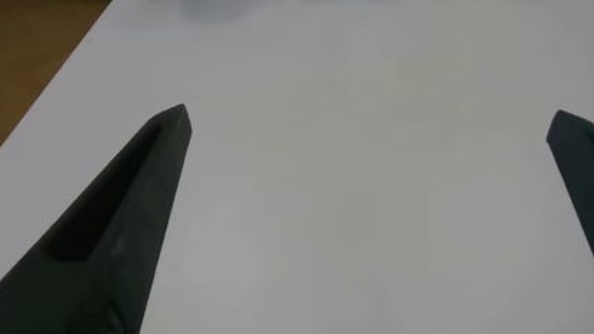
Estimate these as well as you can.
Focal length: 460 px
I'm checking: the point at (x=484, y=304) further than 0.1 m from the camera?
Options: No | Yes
Yes
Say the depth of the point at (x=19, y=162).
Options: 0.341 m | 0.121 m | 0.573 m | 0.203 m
0.341 m
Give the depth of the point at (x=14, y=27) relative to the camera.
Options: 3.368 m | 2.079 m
2.079 m
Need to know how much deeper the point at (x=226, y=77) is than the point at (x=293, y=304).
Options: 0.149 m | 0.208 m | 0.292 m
0.149 m
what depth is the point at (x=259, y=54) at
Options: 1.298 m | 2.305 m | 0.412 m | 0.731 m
0.412 m
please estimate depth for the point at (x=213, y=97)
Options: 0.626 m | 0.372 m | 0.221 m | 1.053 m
0.372 m
